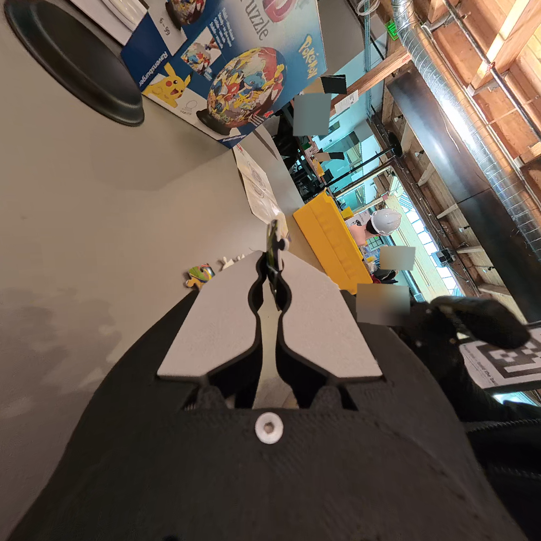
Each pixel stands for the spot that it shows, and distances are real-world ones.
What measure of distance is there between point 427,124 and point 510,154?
1.23 m

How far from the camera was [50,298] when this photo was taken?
0.10 metres

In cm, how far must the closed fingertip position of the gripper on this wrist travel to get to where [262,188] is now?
37.2

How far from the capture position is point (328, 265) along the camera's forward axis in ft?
2.08

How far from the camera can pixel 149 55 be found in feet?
0.73

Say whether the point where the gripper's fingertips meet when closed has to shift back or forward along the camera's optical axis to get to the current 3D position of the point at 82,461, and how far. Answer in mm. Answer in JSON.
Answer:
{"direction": "back", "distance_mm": 95}

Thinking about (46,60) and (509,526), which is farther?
(46,60)

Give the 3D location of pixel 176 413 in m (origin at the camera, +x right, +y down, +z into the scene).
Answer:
(-0.023, 0.034, 0.055)

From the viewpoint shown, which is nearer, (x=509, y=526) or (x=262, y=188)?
(x=509, y=526)

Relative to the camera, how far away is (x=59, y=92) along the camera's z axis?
0.15 metres

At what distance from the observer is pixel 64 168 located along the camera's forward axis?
131 mm

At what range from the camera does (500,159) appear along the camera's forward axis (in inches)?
114.67

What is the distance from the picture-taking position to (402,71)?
3963 mm

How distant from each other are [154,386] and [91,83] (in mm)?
219

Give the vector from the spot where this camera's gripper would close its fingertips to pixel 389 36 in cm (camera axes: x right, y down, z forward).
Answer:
(222.9, -435.5, 409.7)

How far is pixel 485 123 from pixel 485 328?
4.31m

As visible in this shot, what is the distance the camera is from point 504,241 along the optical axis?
126.61 inches

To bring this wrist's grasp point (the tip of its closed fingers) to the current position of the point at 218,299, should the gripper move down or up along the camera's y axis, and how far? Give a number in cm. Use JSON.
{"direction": "down", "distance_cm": 2.2}

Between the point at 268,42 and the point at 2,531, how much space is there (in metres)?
0.39

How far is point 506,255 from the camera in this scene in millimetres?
3224

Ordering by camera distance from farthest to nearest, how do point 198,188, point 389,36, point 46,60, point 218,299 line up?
point 389,36
point 198,188
point 46,60
point 218,299

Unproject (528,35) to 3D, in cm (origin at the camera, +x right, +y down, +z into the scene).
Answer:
(284.9, -259.7, 250.7)

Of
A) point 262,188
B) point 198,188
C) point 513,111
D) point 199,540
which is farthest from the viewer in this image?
point 513,111

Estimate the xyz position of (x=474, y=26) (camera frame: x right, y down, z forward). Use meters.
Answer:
(2.681, -3.199, 2.981)

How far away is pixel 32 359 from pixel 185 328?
6.5 centimetres

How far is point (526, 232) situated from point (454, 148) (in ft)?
5.26

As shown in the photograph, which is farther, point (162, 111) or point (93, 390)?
point (162, 111)
